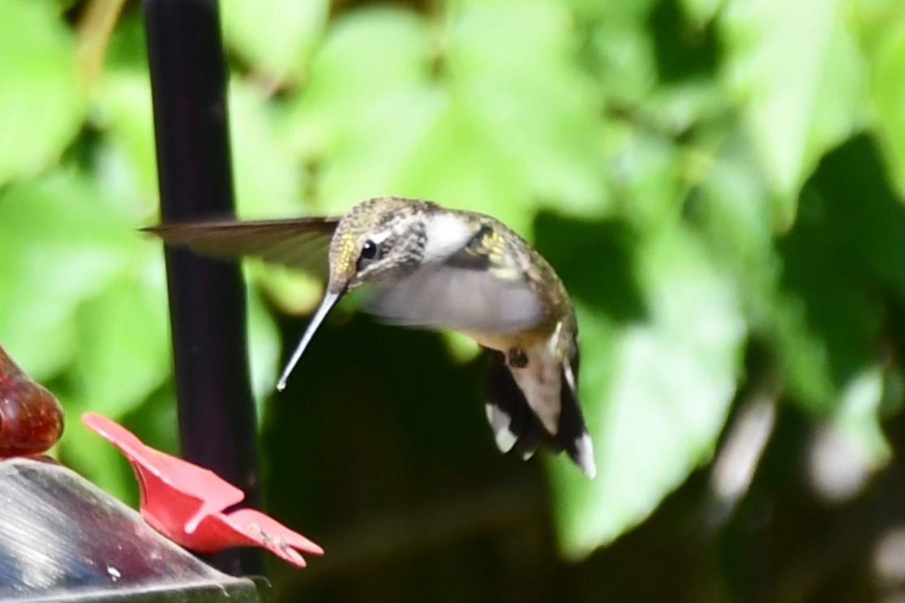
<question>Please compute the straight-line distance between the hummingbird near (438,294) and the green leaf near (653,391). Give it in inches.</question>
<answer>3.0 in</answer>
<question>How long is the red flower-shaped feeder port physically? Give it in inches.</question>
<answer>1.5 in</answer>
<question>How far does the red flower-shaped feeder port lie from the point of view of this shot? Give it in inches.</question>
<answer>12.3 in</answer>
